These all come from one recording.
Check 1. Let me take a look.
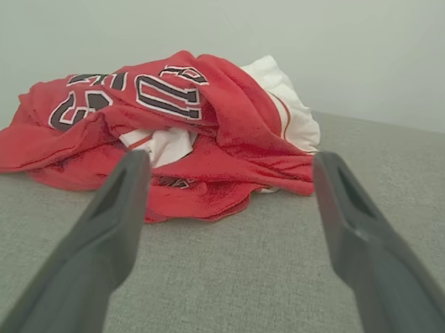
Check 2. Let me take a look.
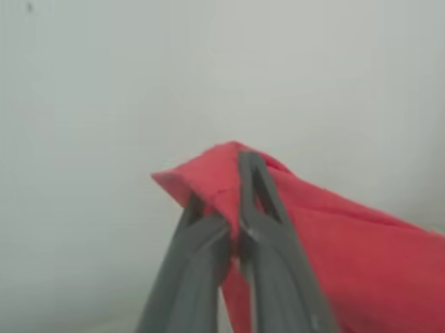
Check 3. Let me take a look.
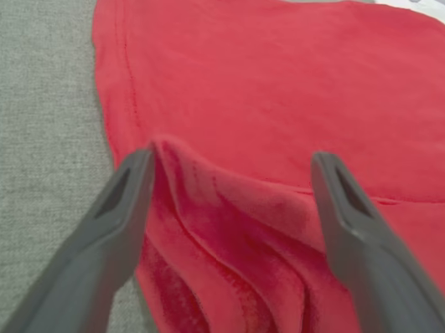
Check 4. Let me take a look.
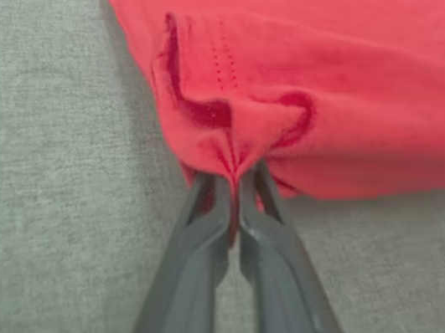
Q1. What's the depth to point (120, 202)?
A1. 12.9 centimeters.

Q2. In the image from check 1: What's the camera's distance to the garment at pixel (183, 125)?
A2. 31.7 centimeters.

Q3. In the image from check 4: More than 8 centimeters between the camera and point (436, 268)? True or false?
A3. True.

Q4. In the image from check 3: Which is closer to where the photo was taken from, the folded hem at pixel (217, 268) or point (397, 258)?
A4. Point (397, 258).

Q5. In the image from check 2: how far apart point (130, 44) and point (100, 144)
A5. 10.9 centimeters.

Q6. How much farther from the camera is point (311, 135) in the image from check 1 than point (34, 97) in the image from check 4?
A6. 22.5 centimeters.

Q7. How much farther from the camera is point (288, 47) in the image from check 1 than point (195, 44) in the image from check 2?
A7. 21.3 centimeters.

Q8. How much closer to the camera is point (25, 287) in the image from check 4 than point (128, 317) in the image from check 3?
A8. 2.0 centimeters.

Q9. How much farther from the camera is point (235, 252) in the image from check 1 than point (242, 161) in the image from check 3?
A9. 9.4 centimeters.

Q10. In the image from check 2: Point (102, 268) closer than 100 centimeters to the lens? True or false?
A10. True.

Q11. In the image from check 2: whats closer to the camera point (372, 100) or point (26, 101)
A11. Point (26, 101).

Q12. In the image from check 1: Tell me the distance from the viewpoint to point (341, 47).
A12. 62.9 centimeters.

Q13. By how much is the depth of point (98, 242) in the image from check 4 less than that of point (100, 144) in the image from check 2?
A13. 30.7 centimeters.

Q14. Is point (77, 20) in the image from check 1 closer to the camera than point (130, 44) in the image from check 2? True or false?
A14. False.

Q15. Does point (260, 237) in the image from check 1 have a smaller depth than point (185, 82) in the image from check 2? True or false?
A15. True.

